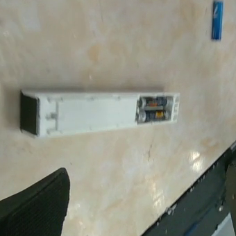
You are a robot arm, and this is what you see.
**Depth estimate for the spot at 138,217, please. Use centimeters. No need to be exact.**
Seen from the camera, the spot at 138,217 lies at a depth of 32cm.

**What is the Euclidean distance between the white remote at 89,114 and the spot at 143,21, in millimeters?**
The segment joining the white remote at 89,114 and the spot at 143,21 has a length of 106mm.

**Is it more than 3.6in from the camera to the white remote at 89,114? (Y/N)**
Y

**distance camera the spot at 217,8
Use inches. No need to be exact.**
The estimated depth of the spot at 217,8 from the camera is 13in.

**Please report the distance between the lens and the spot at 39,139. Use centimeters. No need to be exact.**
The spot at 39,139 has a depth from the camera of 23cm.

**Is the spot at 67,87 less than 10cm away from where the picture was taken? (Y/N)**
N

